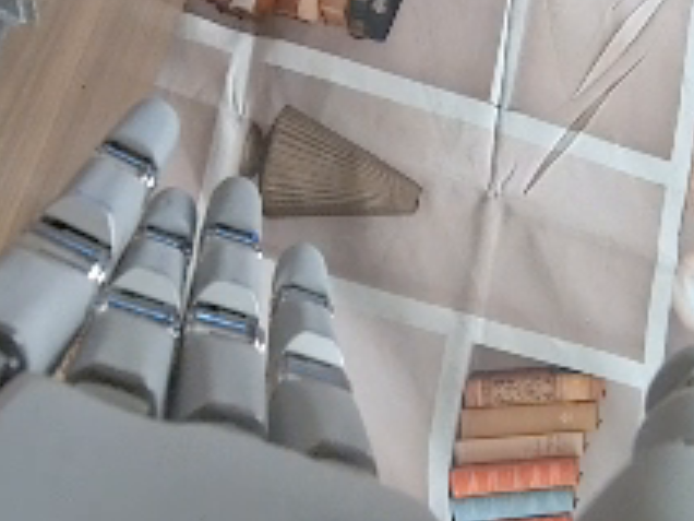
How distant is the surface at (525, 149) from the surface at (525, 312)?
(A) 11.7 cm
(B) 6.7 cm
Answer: A
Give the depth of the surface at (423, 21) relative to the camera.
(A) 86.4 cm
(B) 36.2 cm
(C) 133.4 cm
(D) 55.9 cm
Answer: D
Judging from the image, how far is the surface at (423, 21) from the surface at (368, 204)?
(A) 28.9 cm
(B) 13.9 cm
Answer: B
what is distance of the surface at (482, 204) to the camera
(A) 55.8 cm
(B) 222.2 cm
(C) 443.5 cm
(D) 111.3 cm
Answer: A
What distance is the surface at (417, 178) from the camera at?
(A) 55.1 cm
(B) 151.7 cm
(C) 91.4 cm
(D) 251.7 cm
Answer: A
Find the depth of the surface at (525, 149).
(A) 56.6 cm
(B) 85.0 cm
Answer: A
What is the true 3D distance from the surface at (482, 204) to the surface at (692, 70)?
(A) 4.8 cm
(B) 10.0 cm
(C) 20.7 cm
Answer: C
